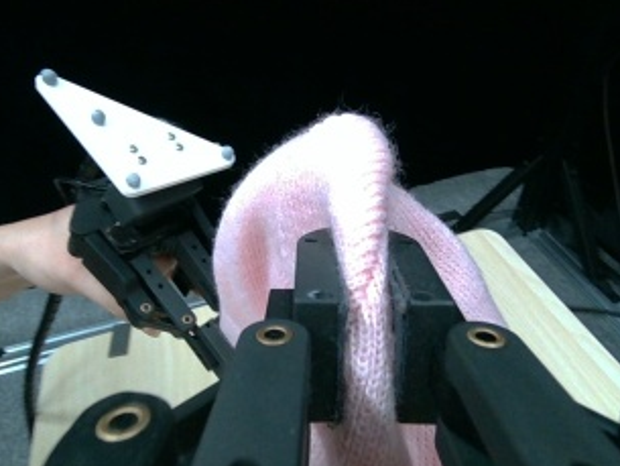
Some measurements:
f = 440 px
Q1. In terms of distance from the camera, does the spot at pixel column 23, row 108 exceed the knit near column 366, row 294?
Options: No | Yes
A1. Yes

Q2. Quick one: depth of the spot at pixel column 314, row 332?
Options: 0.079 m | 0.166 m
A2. 0.079 m

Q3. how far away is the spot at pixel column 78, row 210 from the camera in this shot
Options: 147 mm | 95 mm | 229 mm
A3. 229 mm

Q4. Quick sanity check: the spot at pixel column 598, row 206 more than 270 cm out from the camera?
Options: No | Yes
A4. No

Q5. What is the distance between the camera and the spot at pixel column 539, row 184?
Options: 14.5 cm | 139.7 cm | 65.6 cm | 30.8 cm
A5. 139.7 cm

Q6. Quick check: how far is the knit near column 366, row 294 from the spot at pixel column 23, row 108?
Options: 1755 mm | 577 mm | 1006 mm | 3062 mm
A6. 1006 mm

